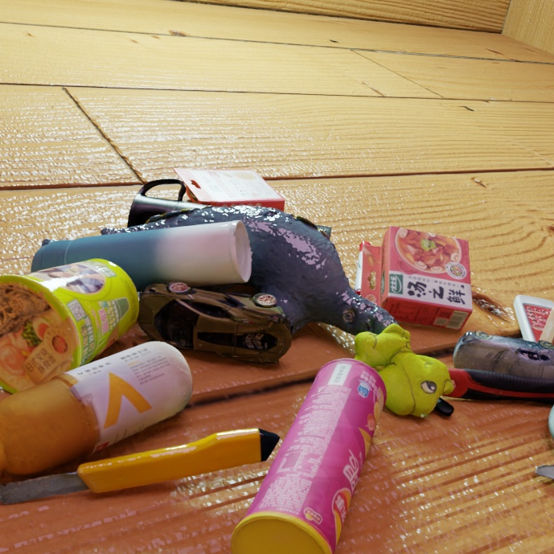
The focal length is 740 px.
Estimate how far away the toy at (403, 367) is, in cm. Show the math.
Opposite edges: (390, 324), (448, 414)
Physical size across the line of sight ≈ 10.6 cm
Size in the image = sqrt((448 - 390)^2 + (414 - 324)^2) = 107 px
Distance = focal length * physical size / size in the image = 740 * 10.6 / 107 = 73.3 cm
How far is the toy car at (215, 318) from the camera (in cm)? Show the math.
Opposite edges: (138, 314), (292, 335)
Physical size across the line of sight ≈ 15.4 cm
Size in the image = sqrt((292 - 138)^2 + (335 - 314)^2) = 155 px
Distance = focal length * physical size / size in the image = 740 * 15.4 / 155 = 73.5 cm
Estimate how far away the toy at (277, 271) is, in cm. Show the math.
Opposite edges: (102, 231), (393, 321)
Physical size across the line of sight ≈ 33.8 cm
Size in the image = sqrt((393 - 102)^2 + (321 - 231)^2) = 305 px
Distance = focal length * physical size / size in the image = 740 * 33.8 / 305 = 82.0 cm
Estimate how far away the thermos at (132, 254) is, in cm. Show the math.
Opposite edges: (31, 266), (251, 251)
Physical size across the line of sight ≈ 22.6 cm
Size in the image = sqrt((251 - 31)^2 + (266 - 251)^2) = 221 px
Distance = focal length * physical size / size in the image = 740 * 22.6 / 221 = 75.7 cm
